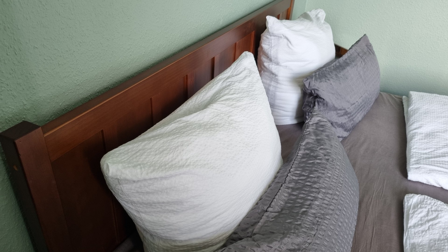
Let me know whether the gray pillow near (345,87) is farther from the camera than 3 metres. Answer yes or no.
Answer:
No
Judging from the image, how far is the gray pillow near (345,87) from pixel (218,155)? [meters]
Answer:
1.04
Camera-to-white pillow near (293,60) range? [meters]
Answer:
2.42
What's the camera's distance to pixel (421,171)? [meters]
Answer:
2.21
